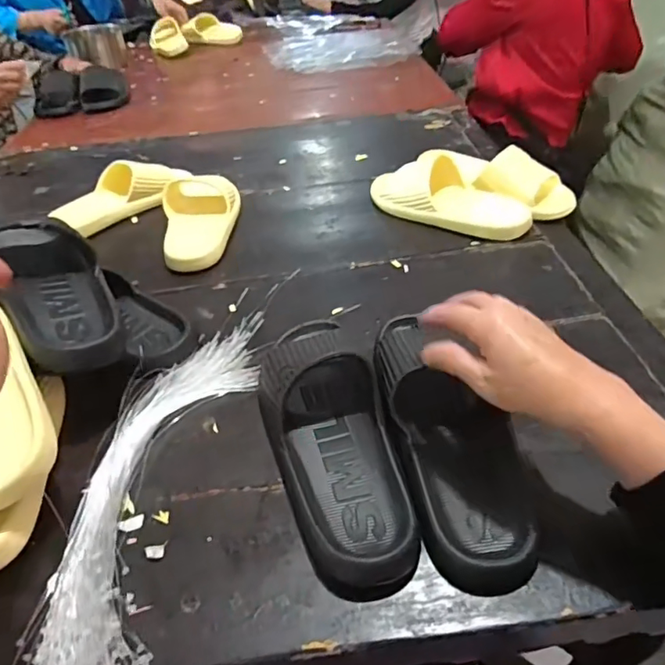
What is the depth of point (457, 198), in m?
0.719
